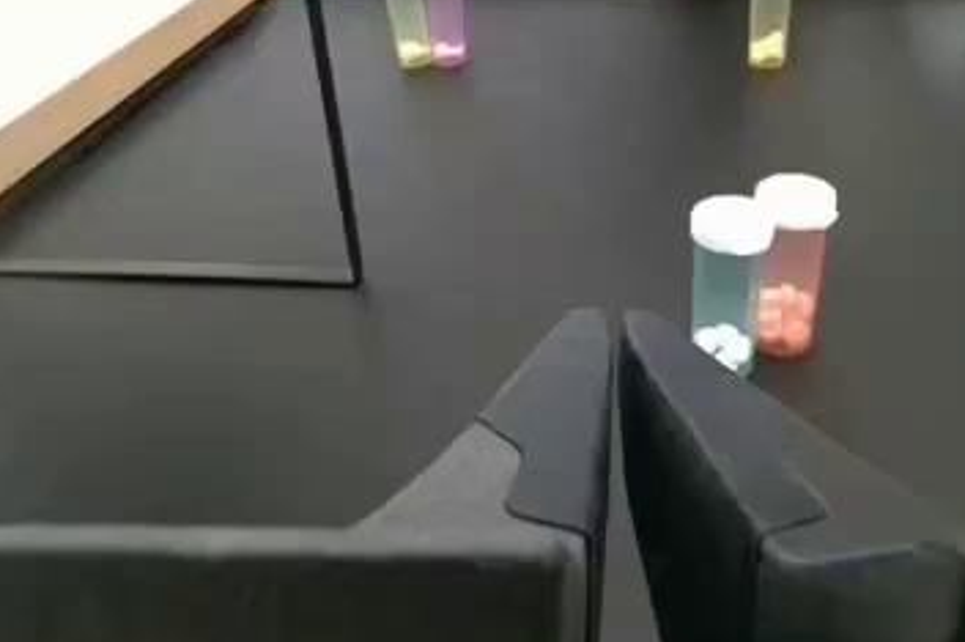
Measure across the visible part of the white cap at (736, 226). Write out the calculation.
Physical size ~ 2.6 cm
Opposite edges: (692, 226), (771, 226)
Size in the image = 771 - 692 = 79 px
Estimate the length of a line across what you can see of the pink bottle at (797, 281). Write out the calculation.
Physical size ~ 6.7 cm
Opposite edges: (795, 173), (799, 354)
Size in the image = sqrt((799 - 795)**2 + (354 - 173)**2) = 181 px
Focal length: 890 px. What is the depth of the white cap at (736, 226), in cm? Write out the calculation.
Distance from the camera = focal length * physical size / size in the image = 890 * 2.6 / 79 = 29.3 cm
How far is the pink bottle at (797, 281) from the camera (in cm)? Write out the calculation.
Distance from the camera = focal length * physical size / size in the image = 890 * 6.7 / 181 = 32.9 cm
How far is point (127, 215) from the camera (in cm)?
45.4
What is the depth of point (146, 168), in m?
0.50
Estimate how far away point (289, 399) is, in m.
0.33
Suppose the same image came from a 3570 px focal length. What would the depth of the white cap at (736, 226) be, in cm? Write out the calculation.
Distance from the camera = focal length * physical size / size in the image = 3570 * 2.6 / 79 = 117.5 cm
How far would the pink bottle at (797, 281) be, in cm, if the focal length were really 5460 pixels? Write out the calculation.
Distance from the camera = focal length * physical size / size in the image = 5460 * 6.7 / 181 = 202.1 cm
